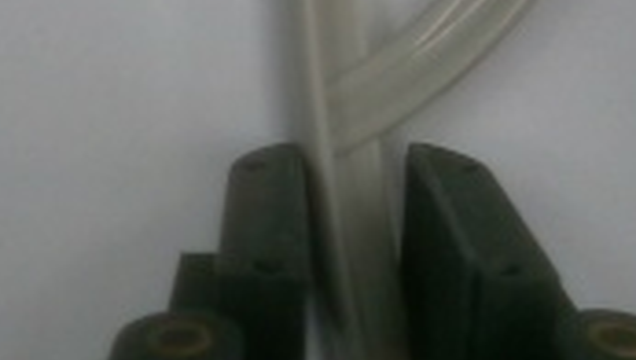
### If I'm looking through this camera, how far away is point (x=487, y=75)?
10.9 cm.

### If I'm looking through this camera, how far away is point (x=387, y=266)?
9.3 cm.

### If I'm looking through this camera, how far away is point (x=538, y=347)?
6.9 cm.

### If I'm looking through this camera, how far away is point (x=332, y=321)?
9.4 cm.

### If I'm looking through this camera, how far away is point (x=479, y=178)?
8.8 cm.

### If I'm looking through this camera, how far away is point (x=553, y=9)?
11.4 cm.

